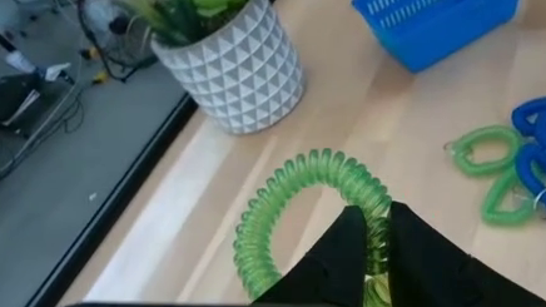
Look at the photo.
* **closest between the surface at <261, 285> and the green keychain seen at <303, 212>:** the surface at <261, 285>
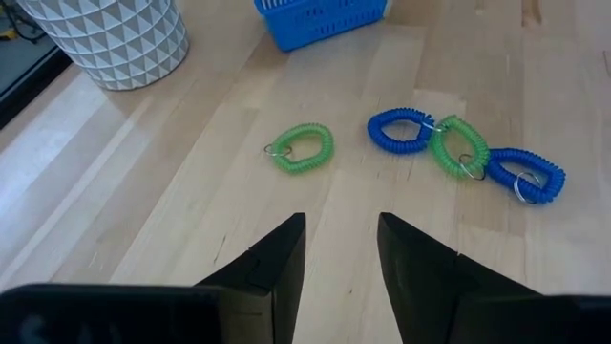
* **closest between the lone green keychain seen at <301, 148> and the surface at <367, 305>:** the surface at <367, 305>
